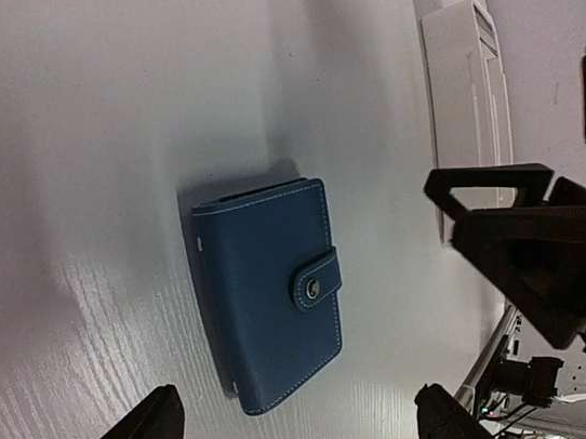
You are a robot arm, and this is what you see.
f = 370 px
(1) Between the point at (65, 61) and the point at (173, 320), which is further from where the shot was taken?
Solution: the point at (173, 320)
(2) Estimate how far from the lens the point at (320, 160) is. Use cm.
Solution: 21.7 cm
(3) State how much farther from the camera the point at (520, 160) is than the point at (275, 364). Use cm.
Solution: 45.7 cm
(4) What's the straight distance from the point at (197, 4) over to the point at (65, 61), in cm?
Solution: 7.0 cm
(5) How far is the point at (197, 4) from where the picture was taken, in cm?
Solution: 15.0 cm
